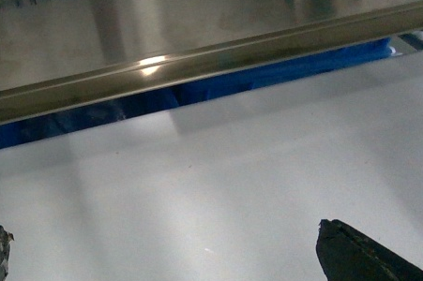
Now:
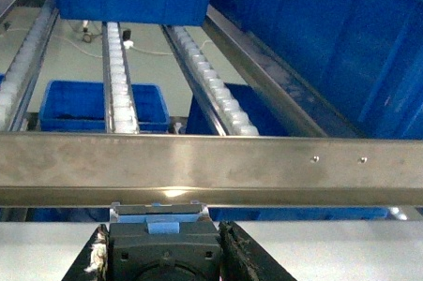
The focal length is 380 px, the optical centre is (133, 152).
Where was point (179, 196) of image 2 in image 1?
[155, 73]
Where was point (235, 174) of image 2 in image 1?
[230, 20]
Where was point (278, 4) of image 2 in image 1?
out of view
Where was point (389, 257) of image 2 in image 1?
out of view
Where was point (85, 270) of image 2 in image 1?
on the gripper
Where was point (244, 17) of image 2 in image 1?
out of view
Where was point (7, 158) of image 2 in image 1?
out of view
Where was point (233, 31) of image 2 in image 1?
out of view
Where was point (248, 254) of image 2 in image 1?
on the gripper
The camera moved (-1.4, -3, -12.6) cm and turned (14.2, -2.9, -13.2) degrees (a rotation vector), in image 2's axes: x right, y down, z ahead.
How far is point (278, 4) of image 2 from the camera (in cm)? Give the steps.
Match in image 1: out of view, so can't triangulate
Estimated depth ≈ 66.4 cm
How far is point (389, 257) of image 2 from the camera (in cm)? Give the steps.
Match in image 1: out of view, so can't triangulate
Estimated depth ≈ 50.5 cm
